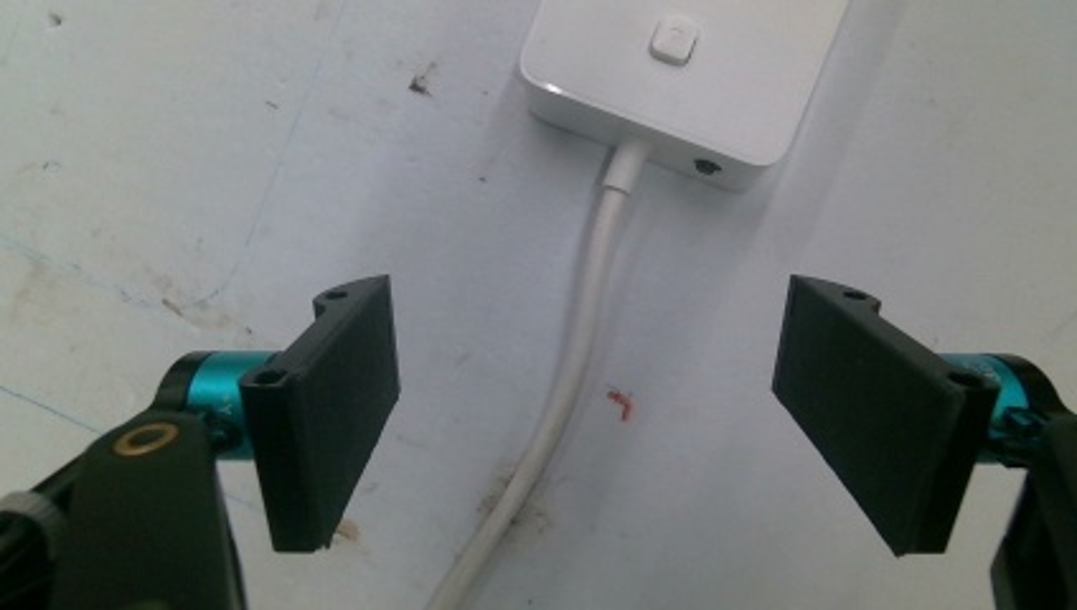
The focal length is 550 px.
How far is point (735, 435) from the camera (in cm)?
18.7
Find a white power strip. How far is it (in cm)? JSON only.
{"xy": [687, 74], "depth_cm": 16.4}
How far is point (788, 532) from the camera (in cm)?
18.4
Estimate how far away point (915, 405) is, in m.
0.072
